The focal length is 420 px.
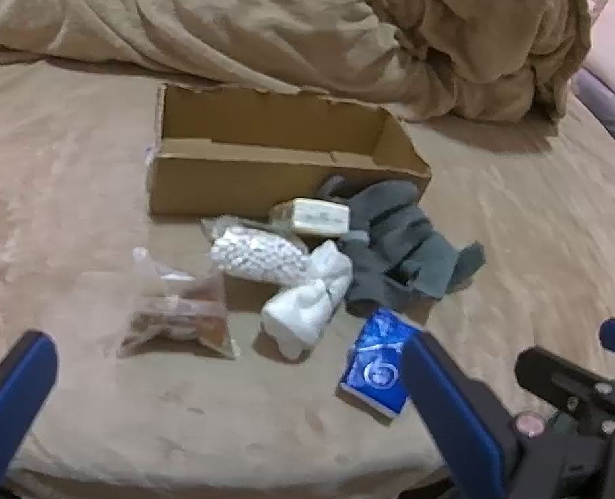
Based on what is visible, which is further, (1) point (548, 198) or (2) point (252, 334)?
(1) point (548, 198)

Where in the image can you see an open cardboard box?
(283, 174)

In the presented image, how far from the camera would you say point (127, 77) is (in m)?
0.488

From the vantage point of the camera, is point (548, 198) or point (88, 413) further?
point (548, 198)

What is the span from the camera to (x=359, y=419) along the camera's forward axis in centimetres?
29.3

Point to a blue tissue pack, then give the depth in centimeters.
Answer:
[377,366], 29.8 centimeters

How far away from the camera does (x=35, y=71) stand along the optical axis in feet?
1.481

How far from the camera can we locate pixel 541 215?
0.532 meters

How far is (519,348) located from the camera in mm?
369

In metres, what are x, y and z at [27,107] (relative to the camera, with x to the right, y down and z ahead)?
(-0.334, -0.172, 0.396)

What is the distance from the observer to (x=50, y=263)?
0.280 metres

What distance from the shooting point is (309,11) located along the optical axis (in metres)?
0.464

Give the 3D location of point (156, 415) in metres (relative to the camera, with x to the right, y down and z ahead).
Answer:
(-0.096, 0.113, 0.248)

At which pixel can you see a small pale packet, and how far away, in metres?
[313, 216], 0.309 metres

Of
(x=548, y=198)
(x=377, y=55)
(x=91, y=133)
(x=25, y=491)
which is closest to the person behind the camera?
(x=25, y=491)

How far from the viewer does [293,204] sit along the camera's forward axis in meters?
0.314

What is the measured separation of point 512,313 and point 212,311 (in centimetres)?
30.7

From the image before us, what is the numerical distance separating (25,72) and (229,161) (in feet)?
1.313

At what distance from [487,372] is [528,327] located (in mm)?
85

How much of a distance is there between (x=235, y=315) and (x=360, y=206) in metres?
0.138
